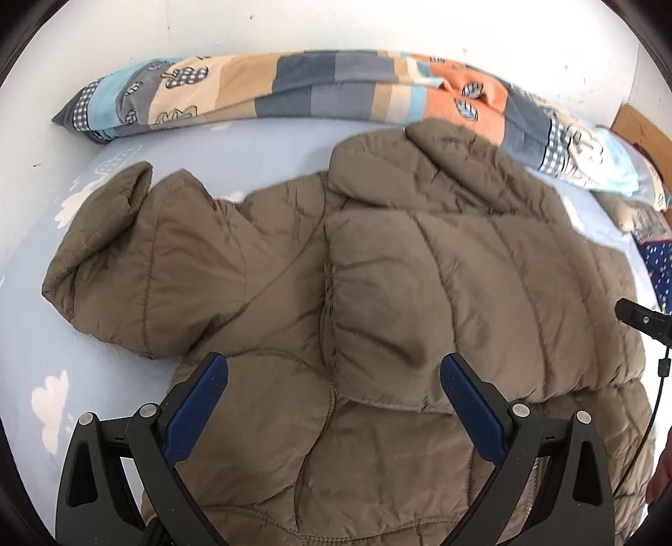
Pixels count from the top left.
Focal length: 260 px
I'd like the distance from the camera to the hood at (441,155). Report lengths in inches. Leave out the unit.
8.7
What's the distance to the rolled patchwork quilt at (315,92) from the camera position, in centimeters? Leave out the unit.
37.4
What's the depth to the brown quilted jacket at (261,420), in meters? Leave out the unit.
0.118
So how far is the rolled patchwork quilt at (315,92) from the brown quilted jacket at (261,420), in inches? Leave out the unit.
19.1
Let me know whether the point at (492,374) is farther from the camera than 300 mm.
no
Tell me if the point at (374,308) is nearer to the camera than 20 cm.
yes
